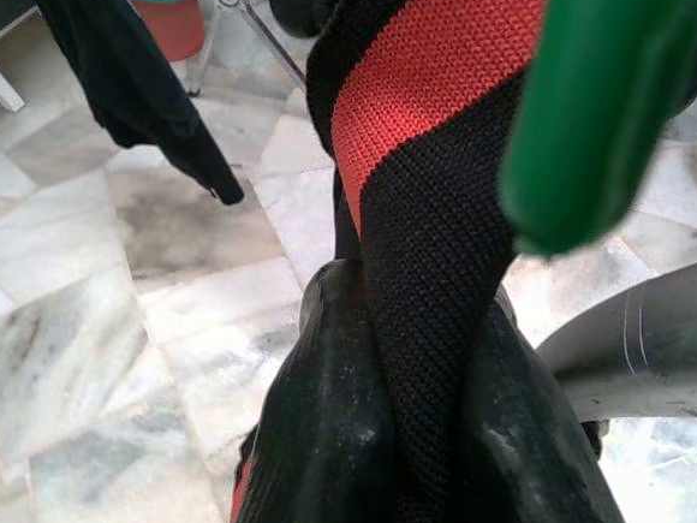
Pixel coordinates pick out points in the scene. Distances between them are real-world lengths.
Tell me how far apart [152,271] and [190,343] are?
201mm

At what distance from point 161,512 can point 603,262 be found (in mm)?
939

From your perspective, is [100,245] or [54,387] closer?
[54,387]

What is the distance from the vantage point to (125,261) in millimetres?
1073

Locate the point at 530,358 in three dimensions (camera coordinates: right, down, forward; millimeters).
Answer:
(24, 13, 64)

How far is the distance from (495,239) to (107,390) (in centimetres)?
101.1

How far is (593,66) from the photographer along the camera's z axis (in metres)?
0.055

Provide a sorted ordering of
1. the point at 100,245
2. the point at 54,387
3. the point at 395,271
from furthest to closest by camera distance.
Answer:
1. the point at 100,245
2. the point at 54,387
3. the point at 395,271

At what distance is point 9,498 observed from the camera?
33.25 inches

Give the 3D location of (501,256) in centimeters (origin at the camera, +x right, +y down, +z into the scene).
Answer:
(2.0, -0.1, 6.3)

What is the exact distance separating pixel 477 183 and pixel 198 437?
2.980 feet

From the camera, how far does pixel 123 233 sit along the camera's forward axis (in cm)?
111.4

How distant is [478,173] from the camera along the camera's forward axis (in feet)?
0.210

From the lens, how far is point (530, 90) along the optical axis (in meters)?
0.063

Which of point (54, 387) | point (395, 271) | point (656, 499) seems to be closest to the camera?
point (395, 271)

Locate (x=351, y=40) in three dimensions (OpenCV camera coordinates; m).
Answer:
(0.000, -0.031, 0.068)

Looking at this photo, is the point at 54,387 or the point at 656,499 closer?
the point at 656,499

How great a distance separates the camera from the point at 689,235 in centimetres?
100.5

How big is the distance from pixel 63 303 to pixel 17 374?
0.507 feet

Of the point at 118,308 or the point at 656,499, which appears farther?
the point at 118,308

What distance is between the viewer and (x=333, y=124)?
0.075 meters

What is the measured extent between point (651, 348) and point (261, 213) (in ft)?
3.044

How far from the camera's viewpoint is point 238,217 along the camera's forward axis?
1.121 metres
